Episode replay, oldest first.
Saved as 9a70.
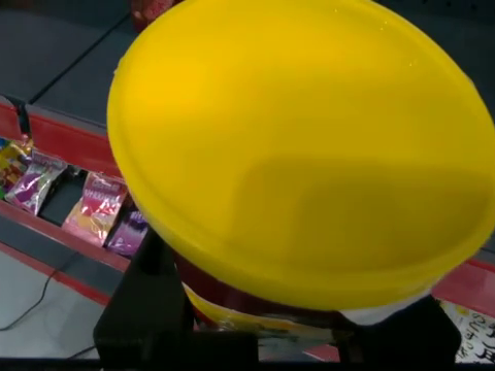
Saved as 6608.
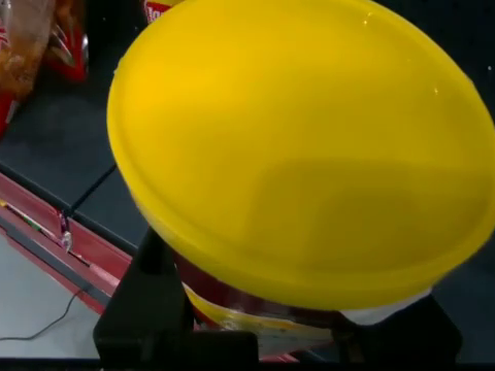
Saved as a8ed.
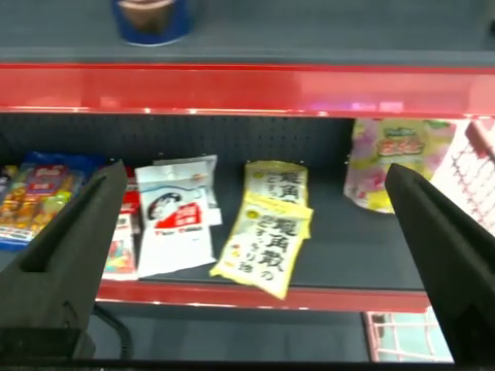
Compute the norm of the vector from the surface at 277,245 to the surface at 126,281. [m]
0.274
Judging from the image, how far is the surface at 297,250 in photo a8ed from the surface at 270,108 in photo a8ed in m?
0.379
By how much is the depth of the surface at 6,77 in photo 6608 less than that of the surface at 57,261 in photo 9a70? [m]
0.666
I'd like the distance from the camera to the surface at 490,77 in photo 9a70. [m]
0.326
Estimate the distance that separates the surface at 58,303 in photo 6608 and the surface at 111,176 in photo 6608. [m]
1.047
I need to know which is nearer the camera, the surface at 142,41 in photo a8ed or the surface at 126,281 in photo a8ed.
surface at 142,41 in photo a8ed
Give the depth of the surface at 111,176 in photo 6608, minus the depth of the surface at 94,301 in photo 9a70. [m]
-0.723
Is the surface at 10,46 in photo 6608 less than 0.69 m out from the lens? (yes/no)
Yes
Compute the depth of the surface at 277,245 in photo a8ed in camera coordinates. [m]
0.609
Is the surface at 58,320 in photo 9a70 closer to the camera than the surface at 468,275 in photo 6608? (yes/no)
No
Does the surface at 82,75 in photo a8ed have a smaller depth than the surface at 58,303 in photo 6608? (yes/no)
Yes
